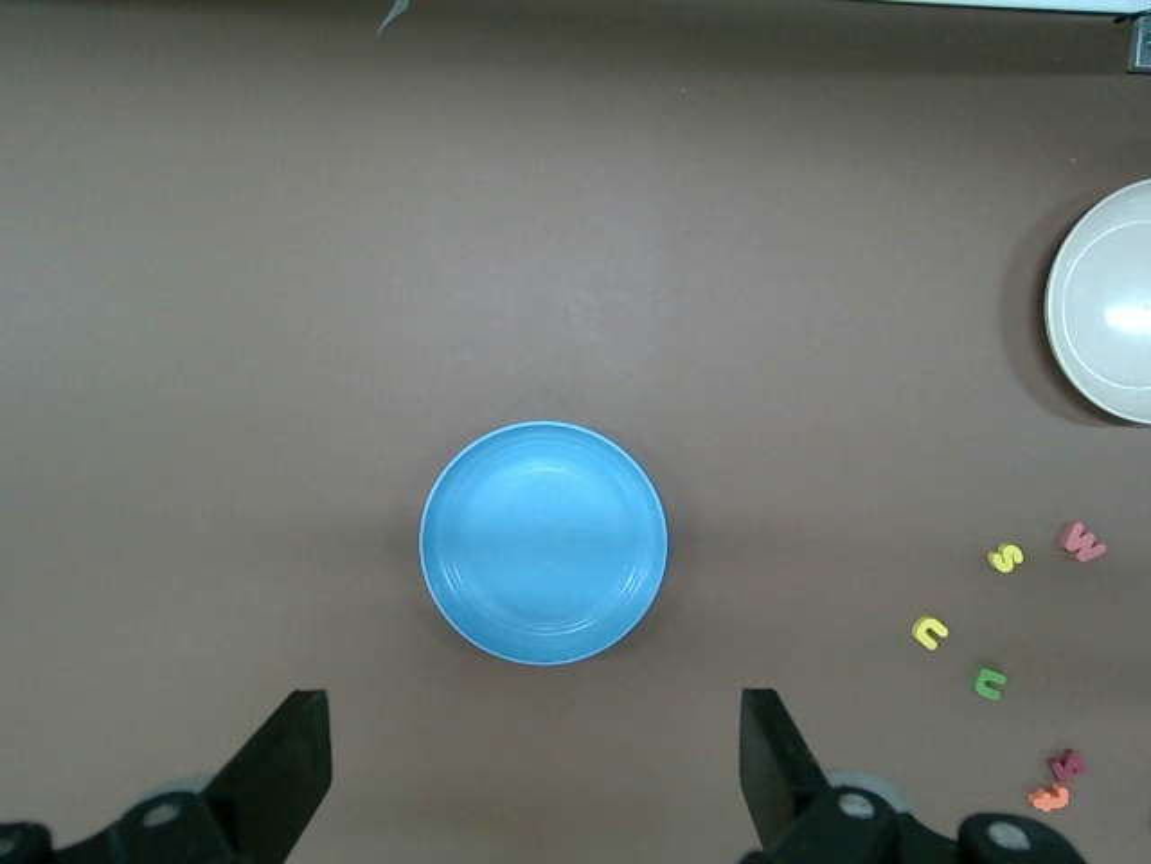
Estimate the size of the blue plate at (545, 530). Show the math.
True span: about 19.6 cm
Edges: (457, 456), (630, 629)
Span in the image = sqrt((630 - 457)^2 + (629 - 456)^2) = 245 px
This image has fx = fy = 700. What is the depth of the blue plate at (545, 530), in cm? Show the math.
Depth = focal length * true span / span in the image = 700 * 19.6 / 245 = 56.0 cm
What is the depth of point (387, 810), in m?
0.592
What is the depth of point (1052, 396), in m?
0.580
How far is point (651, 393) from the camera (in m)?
0.574
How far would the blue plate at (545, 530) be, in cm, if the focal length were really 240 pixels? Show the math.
Depth = focal length * true span / span in the image = 240 * 19.6 / 245 = 19.2 cm
